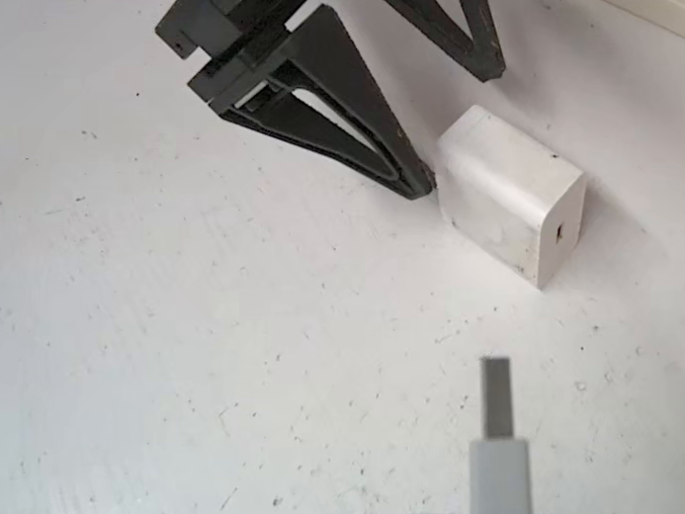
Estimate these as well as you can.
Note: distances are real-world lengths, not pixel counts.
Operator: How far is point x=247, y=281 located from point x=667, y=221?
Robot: 19.2 cm
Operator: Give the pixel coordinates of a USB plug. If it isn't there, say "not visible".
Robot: x=497, y=442
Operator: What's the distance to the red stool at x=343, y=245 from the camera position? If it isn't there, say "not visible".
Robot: not visible
